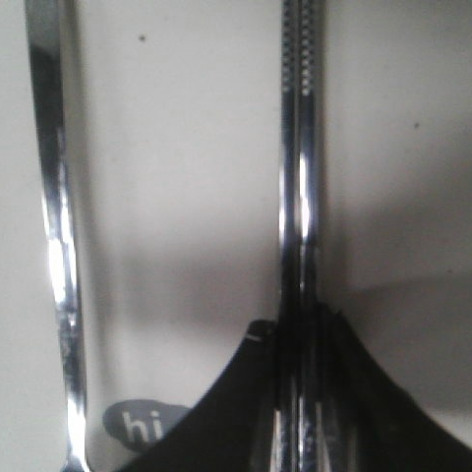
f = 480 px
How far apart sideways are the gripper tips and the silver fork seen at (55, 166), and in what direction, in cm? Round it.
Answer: 6 cm left.
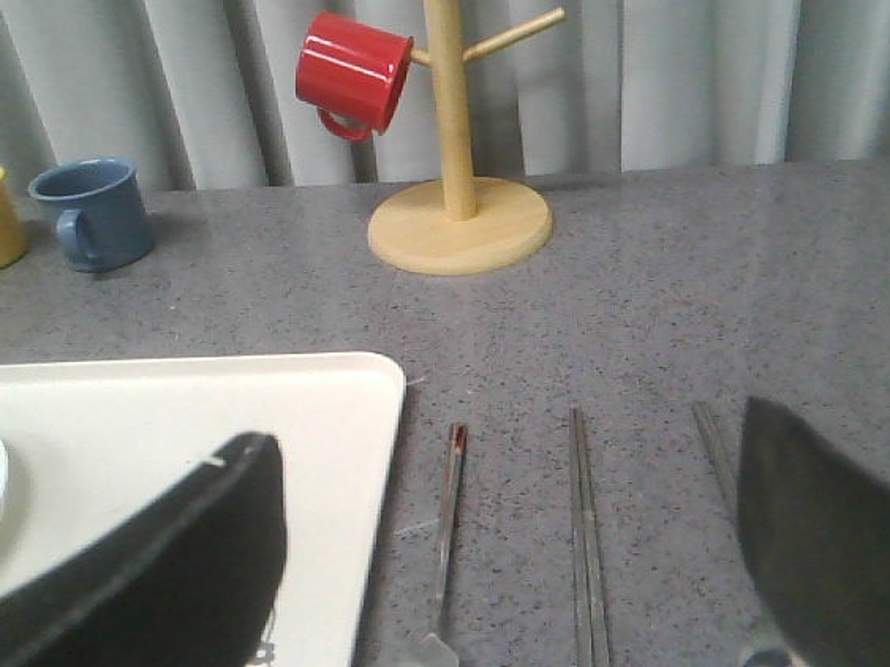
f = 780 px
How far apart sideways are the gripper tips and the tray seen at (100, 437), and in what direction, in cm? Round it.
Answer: 23 cm left.
